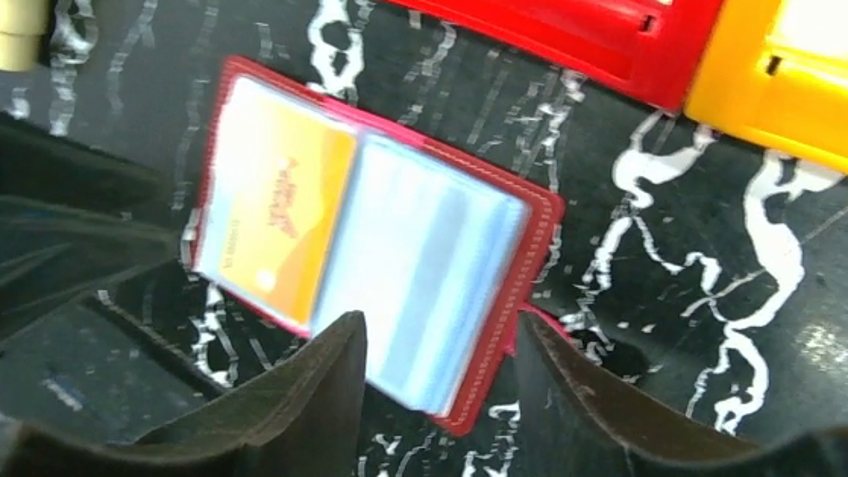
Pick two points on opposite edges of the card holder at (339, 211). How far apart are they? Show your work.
True span: about 9.7 cm
Edge pixels: (310, 335), (401, 126)
Apparent span = sqrt((401 - 310)^2 + (335 - 126)^2) = 228 px
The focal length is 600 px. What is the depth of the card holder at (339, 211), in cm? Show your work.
Depth = focal length * true span / apparent span = 600 * 9.7 / 228 = 25.5 cm
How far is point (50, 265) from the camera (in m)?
0.21
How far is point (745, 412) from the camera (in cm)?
19.4
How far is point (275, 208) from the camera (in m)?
0.25
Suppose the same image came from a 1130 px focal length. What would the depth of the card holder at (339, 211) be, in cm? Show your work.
Depth = focal length * true span / apparent span = 1130 * 9.7 / 228 = 48.1 cm
